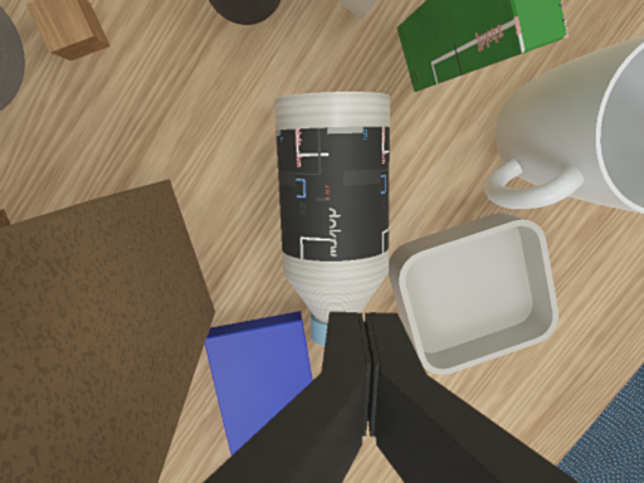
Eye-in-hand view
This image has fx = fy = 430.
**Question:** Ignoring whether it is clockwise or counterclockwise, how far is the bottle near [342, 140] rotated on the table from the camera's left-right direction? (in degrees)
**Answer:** Approx. 88°

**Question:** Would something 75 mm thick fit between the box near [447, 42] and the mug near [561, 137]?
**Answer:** No

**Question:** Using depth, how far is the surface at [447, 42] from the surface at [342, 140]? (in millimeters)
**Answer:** Approx. 63 mm

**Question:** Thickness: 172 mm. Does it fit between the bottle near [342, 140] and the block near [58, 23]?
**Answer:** No

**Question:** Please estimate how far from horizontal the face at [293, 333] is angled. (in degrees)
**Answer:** Approx. 0°

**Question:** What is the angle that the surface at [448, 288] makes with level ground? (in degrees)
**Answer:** Approx. 0°

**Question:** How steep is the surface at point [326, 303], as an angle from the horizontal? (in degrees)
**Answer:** Approx. 39°

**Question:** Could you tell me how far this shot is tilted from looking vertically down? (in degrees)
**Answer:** Approx. 14°

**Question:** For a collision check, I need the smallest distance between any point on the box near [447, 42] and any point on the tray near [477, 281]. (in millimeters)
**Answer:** Approx. 86 mm

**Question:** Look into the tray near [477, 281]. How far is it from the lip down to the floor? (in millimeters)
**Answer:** Approx. 21 mm

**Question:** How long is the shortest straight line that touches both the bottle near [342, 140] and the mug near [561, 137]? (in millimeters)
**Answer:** Approx. 53 mm

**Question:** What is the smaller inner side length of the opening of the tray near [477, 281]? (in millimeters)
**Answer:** Approx. 75 mm

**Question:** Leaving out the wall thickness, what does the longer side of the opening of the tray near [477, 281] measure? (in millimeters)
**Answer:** Approx. 85 mm

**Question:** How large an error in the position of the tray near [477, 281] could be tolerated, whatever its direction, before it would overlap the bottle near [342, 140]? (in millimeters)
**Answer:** Approx. 11 mm

